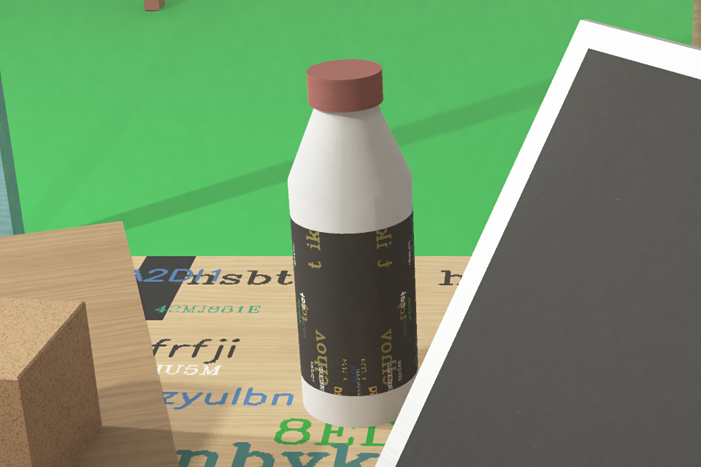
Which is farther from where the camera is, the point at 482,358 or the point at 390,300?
the point at 390,300

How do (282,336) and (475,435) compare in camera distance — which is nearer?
(475,435)

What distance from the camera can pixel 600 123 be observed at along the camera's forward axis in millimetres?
414

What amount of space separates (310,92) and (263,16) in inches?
133.34

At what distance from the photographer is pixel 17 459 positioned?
516 mm

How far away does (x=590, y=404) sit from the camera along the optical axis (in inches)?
15.18

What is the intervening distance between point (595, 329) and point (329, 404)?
20.2 cm

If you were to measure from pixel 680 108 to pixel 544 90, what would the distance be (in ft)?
8.949

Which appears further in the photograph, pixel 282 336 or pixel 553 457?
pixel 282 336

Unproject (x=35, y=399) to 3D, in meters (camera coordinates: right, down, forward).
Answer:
(-0.119, 0.063, 0.517)

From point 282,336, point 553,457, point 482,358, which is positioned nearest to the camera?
point 553,457

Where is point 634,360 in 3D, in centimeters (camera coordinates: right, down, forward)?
(7.9, 3.5, 37.9)

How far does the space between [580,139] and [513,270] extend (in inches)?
1.78

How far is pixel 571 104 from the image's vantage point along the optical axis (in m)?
0.426

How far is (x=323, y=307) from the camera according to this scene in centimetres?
55.6

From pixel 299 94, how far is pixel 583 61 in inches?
107.71

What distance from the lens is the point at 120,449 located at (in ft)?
1.857

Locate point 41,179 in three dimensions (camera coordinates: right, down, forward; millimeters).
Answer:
(-608, -106, 2689)

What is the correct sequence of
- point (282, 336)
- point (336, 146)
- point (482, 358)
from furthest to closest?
point (282, 336)
point (336, 146)
point (482, 358)

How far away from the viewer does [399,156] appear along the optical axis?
548 millimetres

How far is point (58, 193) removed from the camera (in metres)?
2.612

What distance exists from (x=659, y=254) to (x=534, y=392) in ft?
0.183

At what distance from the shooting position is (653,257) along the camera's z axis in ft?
1.261
